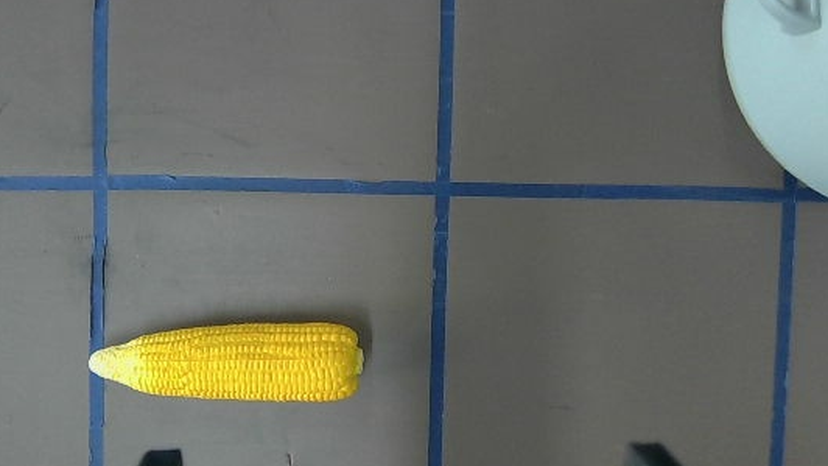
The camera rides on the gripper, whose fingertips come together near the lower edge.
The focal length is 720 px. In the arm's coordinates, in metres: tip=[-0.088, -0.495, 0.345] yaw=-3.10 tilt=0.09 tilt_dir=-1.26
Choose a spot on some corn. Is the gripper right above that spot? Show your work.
Corn: at (228, 362)
Spot straight below the gripper: (372, 277)
Error right in the picture ≈ -0.094 m
Error up in the picture ≈ -0.049 m
Picture right, in the arm's axes = (cos(yaw), sin(yaw)) = (cos(-3.10), sin(-3.10)) = (-0.999, -0.042)
Picture up, in the arm's axes = (-sin(yaw), cos(yaw)) = (0.042, -0.999)
Move = error right × picture right + error up × picture up = -0.094 × (-0.999, -0.042) + (-0.049) × (0.042, -0.999) = (0.092, 0.053) m
New position = tip + move = (-0.088, -0.495) + (0.092, 0.053) = (0.004, -0.442) m
Length of the move = √(0.092² + 0.053²) = 0.106 m
Lined up (within 0.02 m)? 0.106 ≥ 0.02, so no
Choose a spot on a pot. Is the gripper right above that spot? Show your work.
Pot: at (788, 63)
Spot straight below the gripper: (372, 277)
Error right in the picture ≈ 0.232 m
Error up in the picture ≈ 0.129 m
Picture right, in the arm's axes = (cos(yaw), sin(yaw)) = (cos(-3.10), sin(-3.10)) = (-0.999, -0.042)
Picture up, in the arm's axes = (-sin(yaw), cos(yaw)) = (0.042, -0.999)
Move = error right × picture right + error up × picture up = 0.232 × (-0.999, -0.042) + 0.129 × (0.042, -0.999) = (-0.226, -0.139) m
New position = tip + move = (-0.088, -0.495) + (-0.226, -0.139) = (-0.314, -0.634) m
Length of the move = √((-0.226)² + (-0.139)²) = 0.265 m
Lined up (within 0.02 m)? 0.265 ≥ 0.02, so no
